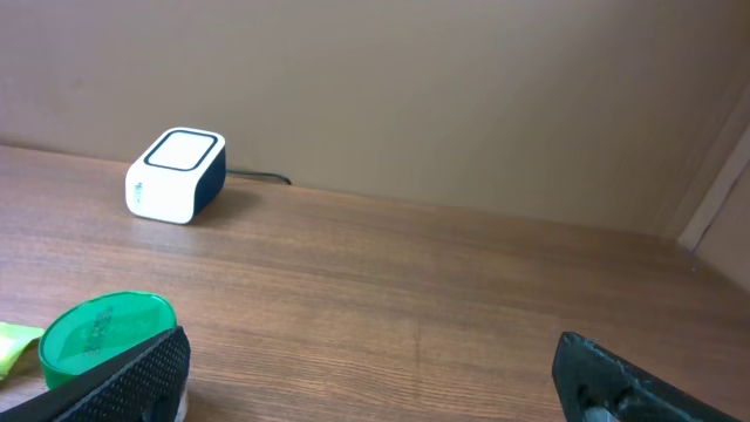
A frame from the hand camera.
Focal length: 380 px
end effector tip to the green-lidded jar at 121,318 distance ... 19.6 centimetres
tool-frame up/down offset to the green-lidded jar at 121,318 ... down: 7.9 centimetres
